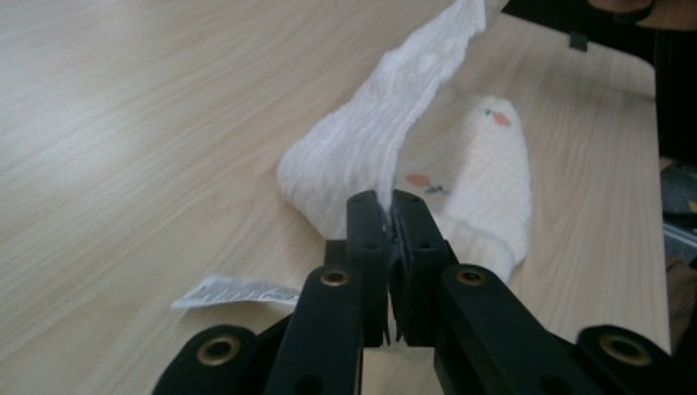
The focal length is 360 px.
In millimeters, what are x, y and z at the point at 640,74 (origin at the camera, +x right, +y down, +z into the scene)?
(325, -135, 391)

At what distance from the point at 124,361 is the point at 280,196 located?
0.114 metres

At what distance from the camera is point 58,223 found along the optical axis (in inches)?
7.56

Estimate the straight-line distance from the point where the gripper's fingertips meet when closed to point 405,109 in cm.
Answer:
6.4

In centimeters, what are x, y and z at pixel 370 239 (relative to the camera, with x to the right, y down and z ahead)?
(0.6, 1.0, 8.4)

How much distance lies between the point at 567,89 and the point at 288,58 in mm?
277

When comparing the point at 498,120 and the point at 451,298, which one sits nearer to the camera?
the point at 451,298

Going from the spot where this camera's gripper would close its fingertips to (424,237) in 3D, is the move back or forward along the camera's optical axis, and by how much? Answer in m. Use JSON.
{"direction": "back", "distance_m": 0.029}

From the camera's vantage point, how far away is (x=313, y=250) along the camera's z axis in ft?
0.658

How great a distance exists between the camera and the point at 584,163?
0.279m

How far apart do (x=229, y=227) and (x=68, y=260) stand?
0.080 metres

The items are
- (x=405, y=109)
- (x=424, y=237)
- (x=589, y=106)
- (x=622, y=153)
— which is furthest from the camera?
(x=589, y=106)

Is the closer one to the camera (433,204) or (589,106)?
(433,204)

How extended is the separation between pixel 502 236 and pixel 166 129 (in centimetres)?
23.1

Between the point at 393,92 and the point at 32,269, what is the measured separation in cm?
20.0

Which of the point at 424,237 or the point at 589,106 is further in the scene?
the point at 589,106

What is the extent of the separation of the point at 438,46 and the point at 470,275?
0.144 meters

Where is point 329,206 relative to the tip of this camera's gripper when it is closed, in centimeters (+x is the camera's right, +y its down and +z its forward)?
(-1.9, -0.2, 6.0)

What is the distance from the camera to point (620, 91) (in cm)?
36.2

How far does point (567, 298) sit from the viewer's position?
0.199 m

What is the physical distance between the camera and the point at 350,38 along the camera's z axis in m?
0.370

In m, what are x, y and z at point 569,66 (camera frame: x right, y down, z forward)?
(0.244, -0.142, 0.386)

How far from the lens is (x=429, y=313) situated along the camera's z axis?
0.079m

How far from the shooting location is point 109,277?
0.177 metres

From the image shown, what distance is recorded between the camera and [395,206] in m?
0.105

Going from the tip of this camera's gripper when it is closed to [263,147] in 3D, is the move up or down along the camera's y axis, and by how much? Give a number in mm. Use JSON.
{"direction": "up", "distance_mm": 41}

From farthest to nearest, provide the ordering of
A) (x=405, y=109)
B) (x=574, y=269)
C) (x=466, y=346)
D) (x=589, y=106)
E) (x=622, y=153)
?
1. (x=589, y=106)
2. (x=622, y=153)
3. (x=574, y=269)
4. (x=405, y=109)
5. (x=466, y=346)
